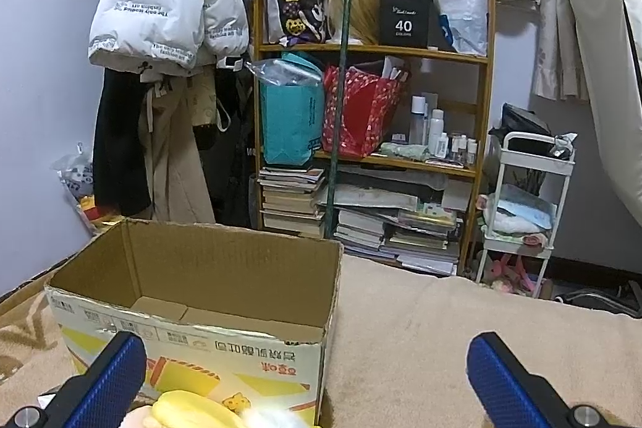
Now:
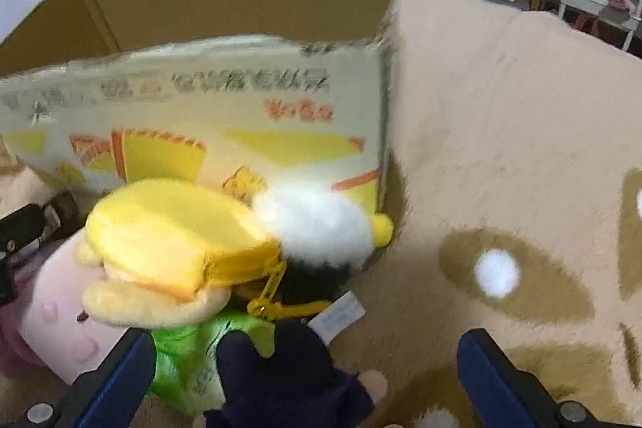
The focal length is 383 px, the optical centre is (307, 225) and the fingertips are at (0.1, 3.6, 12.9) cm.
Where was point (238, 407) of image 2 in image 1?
out of view
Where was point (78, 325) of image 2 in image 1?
out of view
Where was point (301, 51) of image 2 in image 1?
[283, 343]
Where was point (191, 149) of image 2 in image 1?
[211, 378]
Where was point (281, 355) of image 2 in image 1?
out of view
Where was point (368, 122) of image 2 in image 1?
[313, 377]
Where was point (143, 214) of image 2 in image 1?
[193, 408]
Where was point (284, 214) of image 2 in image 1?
[263, 421]
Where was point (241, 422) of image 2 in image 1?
out of view
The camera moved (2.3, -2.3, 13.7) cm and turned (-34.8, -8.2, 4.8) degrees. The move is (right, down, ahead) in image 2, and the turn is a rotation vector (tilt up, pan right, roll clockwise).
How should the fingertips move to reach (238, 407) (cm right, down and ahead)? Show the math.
In image 1: out of view, so can't triangulate
Estimated depth ~ 11.1 cm
Right of the camera ~ -2.2 cm
Down from the camera ~ 5.8 cm
From the fingertips = (right, down, depth) - fingertips = (-2.2, 5.8, 11.1) - (0.1, 3.6, 12.9) = (-2.3, 2.2, -1.8) cm
Would the fingertips close on that exact spot? maybe
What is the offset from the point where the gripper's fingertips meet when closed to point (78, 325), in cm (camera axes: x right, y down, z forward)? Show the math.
In image 1: out of view, so can't triangulate
Estimated depth ~ 13.8 cm
Right of the camera ~ -9.8 cm
Down from the camera ~ 4.2 cm
From the fingertips = (right, down, depth) - fingertips = (-9.8, 4.2, 13.8) - (0.1, 3.6, 12.9) = (-9.9, 0.6, 0.9) cm
Would the fingertips close on that exact spot? no
